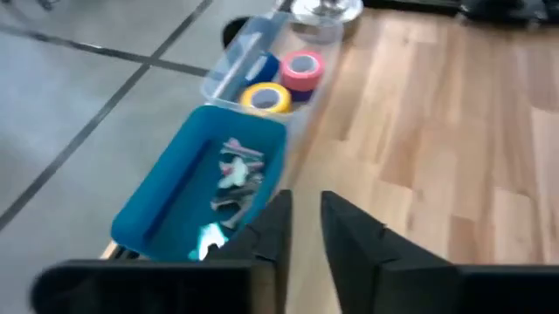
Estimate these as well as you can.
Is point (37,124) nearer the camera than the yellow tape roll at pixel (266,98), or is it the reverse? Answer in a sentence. For point (37,124) versus the yellow tape roll at pixel (266,98), closer to the camera is the yellow tape roll at pixel (266,98).
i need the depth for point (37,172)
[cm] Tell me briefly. The distance from the camera to point (37,172) is 151.9cm.
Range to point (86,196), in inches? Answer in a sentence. From where the picture was taken, point (86,196) is about 55.1in away.
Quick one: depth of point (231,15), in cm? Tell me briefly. Looking through the camera, point (231,15) is about 225.2cm away.
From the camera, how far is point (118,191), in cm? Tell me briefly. Point (118,191) appears at a camera distance of 139.6cm.
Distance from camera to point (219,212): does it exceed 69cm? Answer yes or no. No.
